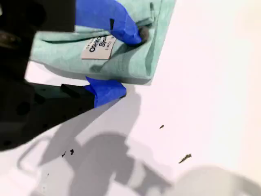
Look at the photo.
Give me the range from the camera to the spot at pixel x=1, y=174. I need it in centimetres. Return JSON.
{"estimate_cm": 14.3}
